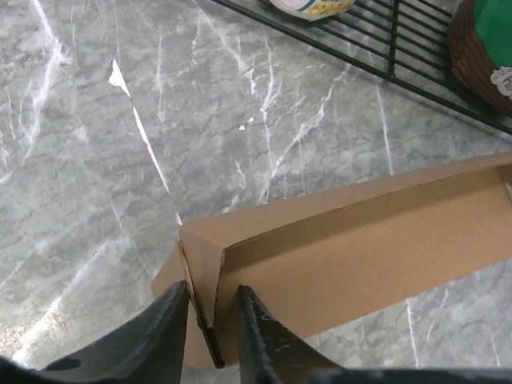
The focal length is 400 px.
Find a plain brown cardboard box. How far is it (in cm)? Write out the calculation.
Location: (331, 256)
Opposite edges: (345, 187), (373, 309)
Apparent size = sqrt((373 - 345)**2 + (309 - 187)**2) = 125 px
Physical size ~ 5.6 cm
Depth = focal length * physical size / apparent size = 400 * 5.6 / 125 = 17.9 cm
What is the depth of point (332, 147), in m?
0.303
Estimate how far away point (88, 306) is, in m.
0.225
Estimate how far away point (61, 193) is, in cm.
23.6
